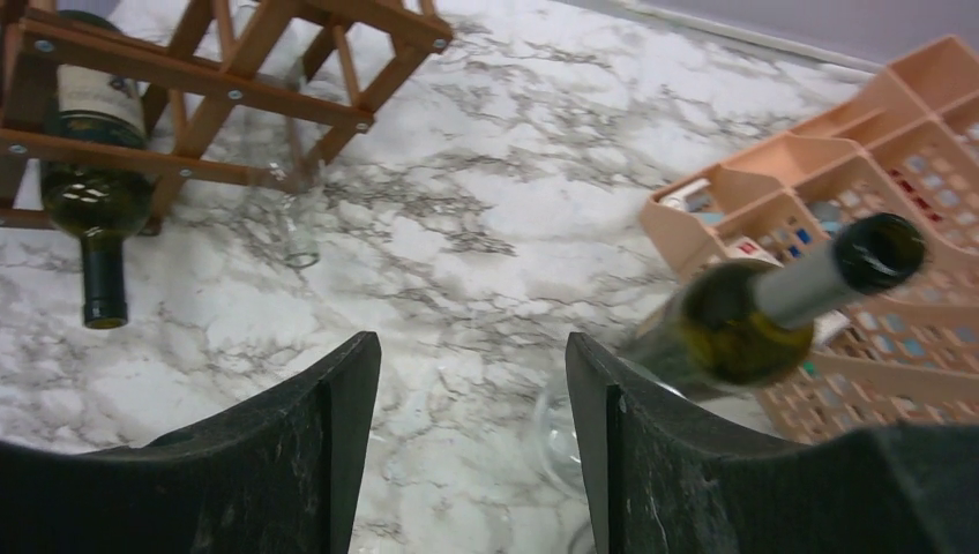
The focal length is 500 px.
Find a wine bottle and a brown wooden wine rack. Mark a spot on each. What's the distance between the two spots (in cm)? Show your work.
Wine bottle: pixel (722, 341), depth ≈ 25.8 cm
Brown wooden wine rack: pixel (49, 40), depth ≈ 28.8 cm
Gap across the image ≈ 41.3 cm
Depth gap = 28.8 − 25.8 = 3.0 cm
Distance = √(gap across the image² + depth gap²) = √(41.3² + 3.0²) = 41.4 cm
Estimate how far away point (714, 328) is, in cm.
26.0
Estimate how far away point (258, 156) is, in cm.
45.3
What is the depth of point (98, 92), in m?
0.42
